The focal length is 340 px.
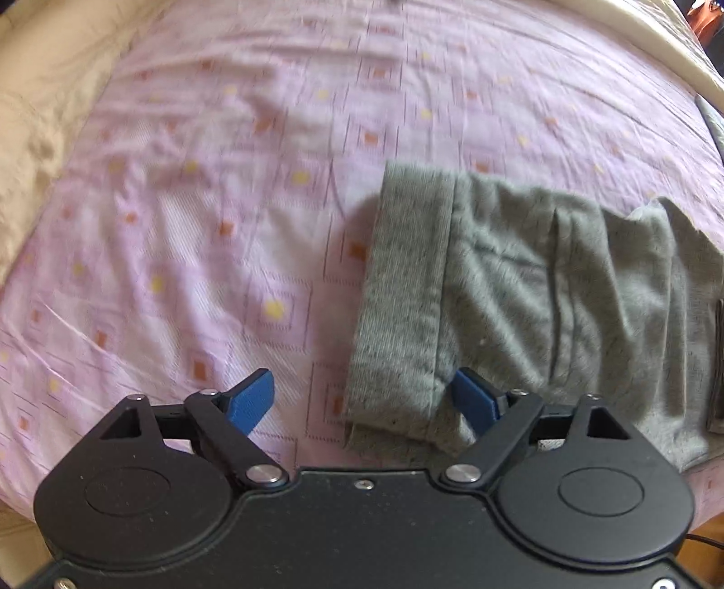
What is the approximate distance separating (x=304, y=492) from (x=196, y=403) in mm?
57

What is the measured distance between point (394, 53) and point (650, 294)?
0.290m

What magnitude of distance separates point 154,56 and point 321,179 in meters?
0.284

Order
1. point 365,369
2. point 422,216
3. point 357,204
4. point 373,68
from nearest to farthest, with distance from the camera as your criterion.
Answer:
point 365,369 → point 422,216 → point 357,204 → point 373,68

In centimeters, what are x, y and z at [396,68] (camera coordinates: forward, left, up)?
(24.1, -2.7, 19.7)

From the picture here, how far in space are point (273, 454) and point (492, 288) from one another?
0.138m

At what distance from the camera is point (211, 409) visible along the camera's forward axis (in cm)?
8.8

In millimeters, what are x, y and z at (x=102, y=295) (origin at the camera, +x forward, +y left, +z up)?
(169, 170, 1)

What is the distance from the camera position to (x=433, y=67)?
0.246 m

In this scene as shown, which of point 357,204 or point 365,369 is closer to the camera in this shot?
point 365,369

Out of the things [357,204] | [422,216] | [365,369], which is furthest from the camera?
[357,204]

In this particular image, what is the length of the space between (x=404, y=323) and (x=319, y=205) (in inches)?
3.63

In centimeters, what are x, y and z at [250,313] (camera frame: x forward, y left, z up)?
(17.3, 6.2, -0.9)

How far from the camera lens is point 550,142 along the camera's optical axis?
9.13 inches

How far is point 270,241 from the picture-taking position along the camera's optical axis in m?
0.186

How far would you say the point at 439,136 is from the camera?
219mm

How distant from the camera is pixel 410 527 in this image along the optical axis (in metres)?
0.045

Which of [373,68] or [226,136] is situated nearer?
[226,136]

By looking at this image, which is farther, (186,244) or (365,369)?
(186,244)

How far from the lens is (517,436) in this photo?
0.075 m

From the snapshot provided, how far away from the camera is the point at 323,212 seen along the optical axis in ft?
0.632

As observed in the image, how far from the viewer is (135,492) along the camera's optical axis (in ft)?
0.143

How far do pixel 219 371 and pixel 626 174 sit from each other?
0.370 meters
